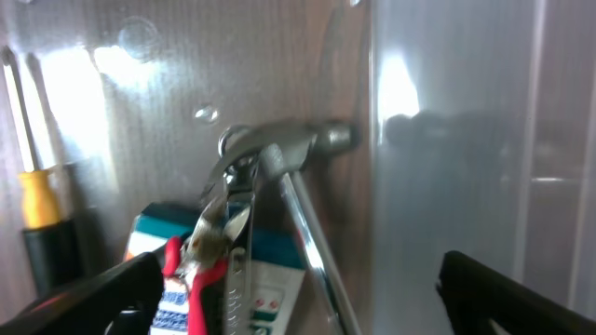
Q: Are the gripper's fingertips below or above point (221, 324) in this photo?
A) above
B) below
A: A
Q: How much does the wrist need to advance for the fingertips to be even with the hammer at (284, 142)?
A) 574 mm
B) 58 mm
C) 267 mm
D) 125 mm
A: B
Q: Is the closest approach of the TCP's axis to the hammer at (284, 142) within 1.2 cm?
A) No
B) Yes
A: A
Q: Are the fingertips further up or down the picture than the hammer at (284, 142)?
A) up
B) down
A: B
